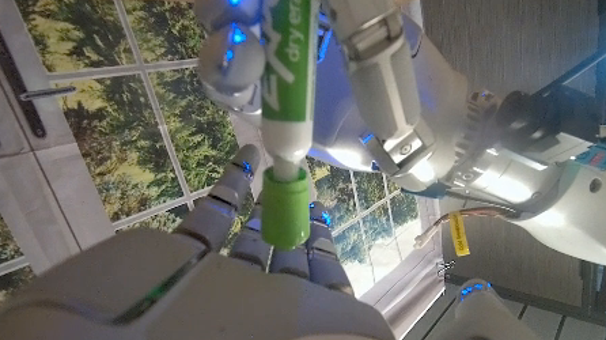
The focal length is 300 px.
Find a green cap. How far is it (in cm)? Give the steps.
Location: (283, 207)
Opposite edges: (285, 181), (285, 248)
Apparent size = 248 - 181 = 67 px
Actual size ≈ 2.2 cm
Distance from the camera = focal length · actual size / apparent size = 300 · 2.2 / 67 = 9.9 cm
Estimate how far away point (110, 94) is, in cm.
44.1
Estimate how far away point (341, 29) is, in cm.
7.8
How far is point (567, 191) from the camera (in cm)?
17.8
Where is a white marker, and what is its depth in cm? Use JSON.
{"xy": [286, 44], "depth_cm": 7.9}
